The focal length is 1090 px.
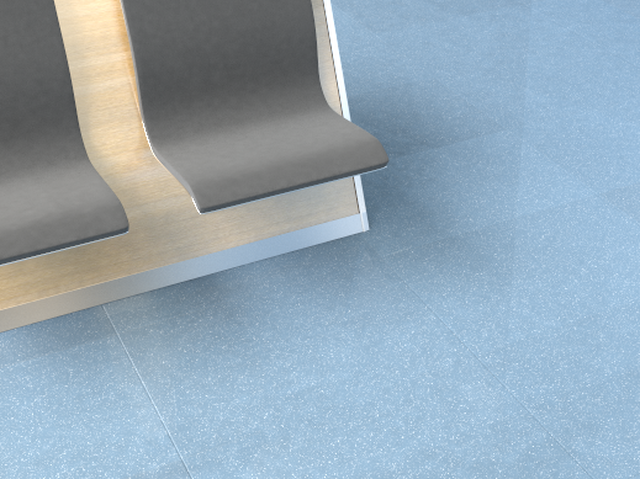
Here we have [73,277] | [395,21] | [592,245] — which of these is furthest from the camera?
[395,21]

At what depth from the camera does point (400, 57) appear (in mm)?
4188

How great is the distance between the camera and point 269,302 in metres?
2.85

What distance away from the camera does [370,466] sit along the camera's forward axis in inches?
91.8

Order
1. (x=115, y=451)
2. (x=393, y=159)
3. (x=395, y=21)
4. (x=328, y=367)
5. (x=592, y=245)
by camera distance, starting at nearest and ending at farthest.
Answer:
(x=115, y=451) → (x=328, y=367) → (x=592, y=245) → (x=393, y=159) → (x=395, y=21)

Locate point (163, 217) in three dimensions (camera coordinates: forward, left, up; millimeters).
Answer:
(2891, 408, 59)

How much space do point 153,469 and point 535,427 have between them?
828 mm

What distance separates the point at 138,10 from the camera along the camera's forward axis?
2708mm

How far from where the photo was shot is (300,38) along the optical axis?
2.89 m

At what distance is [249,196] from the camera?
2.55 meters

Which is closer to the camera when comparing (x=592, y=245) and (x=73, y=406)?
(x=73, y=406)

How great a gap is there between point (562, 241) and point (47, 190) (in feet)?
4.59

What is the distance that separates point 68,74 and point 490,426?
1301 millimetres

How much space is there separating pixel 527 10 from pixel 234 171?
242cm

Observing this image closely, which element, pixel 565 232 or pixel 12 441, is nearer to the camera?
pixel 12 441

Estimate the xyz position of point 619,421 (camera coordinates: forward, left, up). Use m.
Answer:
(2.41, -0.67, -0.40)

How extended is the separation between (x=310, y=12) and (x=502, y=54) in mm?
1503

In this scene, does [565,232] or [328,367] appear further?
[565,232]

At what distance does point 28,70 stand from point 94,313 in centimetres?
63

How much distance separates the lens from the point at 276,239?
3021 mm

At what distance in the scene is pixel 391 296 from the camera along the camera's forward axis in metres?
2.85

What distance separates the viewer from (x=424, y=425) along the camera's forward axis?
2432 millimetres

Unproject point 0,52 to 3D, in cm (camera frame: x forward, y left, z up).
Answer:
(260, 75, 44)
